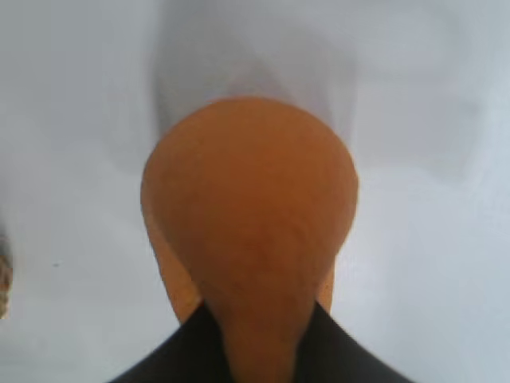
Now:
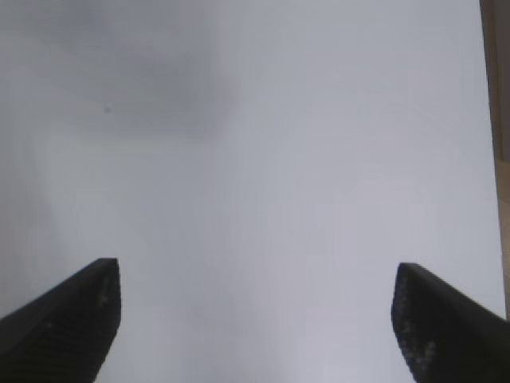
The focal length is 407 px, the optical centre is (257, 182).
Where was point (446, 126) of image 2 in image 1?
out of view
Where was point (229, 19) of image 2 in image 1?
out of view
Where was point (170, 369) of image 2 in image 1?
out of view
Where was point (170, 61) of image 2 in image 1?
out of view
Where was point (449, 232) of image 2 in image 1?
out of view
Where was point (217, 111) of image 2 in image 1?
out of view
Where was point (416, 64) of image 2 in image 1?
out of view
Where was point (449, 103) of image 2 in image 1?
out of view
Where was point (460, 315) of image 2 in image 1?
on the gripper
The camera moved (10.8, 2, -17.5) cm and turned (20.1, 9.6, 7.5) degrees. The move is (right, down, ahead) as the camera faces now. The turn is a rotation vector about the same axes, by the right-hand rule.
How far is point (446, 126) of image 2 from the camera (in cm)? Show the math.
Same point in image 1: out of view, so can't triangulate
Estimated depth ≈ 31.0 cm
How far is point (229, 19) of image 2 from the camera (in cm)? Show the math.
Same point in image 1: out of view, so can't triangulate
Estimated depth ≈ 29.8 cm
